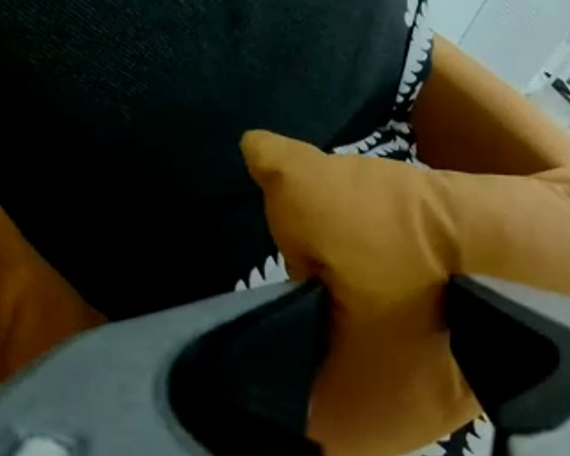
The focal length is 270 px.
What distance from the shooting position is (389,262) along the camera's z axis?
0.295ft

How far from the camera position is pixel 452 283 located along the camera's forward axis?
0.279 ft

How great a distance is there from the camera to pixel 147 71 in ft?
0.49

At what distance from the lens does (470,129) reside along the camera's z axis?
286 millimetres

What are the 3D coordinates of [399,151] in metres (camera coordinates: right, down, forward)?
(0.165, -0.110, 0.357)

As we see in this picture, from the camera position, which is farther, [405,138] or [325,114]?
[405,138]

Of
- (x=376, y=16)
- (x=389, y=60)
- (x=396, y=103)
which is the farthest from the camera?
(x=396, y=103)

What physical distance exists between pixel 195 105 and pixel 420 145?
0.34m

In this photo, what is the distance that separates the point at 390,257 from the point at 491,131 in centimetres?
31.5

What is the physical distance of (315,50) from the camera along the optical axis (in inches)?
8.18

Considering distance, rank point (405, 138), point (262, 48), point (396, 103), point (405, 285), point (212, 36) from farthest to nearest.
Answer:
1. point (405, 138)
2. point (396, 103)
3. point (262, 48)
4. point (212, 36)
5. point (405, 285)

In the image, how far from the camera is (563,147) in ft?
0.68

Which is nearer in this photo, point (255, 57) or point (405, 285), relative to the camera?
point (405, 285)

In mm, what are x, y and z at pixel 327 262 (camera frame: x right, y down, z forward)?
(14, 12, 94)

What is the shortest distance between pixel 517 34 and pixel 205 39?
0.85 metres

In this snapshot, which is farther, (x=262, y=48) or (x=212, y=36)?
(x=262, y=48)

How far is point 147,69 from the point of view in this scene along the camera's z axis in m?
0.15

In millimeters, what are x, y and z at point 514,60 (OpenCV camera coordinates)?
(651, -476, 477)

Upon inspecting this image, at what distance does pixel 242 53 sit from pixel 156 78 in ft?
0.21

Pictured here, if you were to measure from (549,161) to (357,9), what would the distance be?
0.31m

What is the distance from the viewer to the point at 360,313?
9.4 cm

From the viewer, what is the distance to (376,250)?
91mm

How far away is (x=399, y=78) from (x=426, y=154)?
0.452 feet
